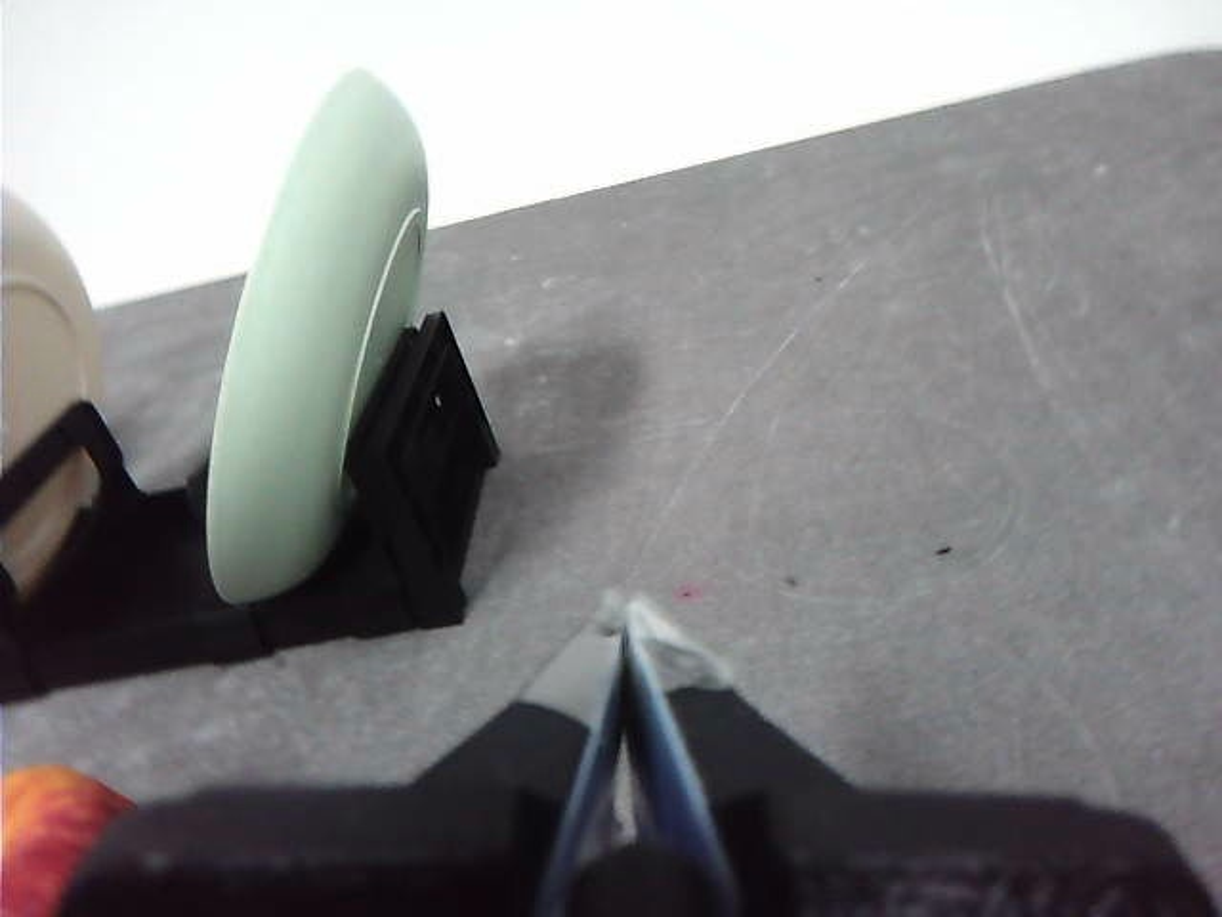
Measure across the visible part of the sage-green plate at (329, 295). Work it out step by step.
Actual size ≈ 18.0 cm
Edge pixels: (227, 601), (396, 101)
Apparent size = √((396 − 227)² + (601 − 101)²) = 528 px
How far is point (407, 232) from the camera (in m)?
0.301
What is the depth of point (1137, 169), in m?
0.508
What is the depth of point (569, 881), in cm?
8.2
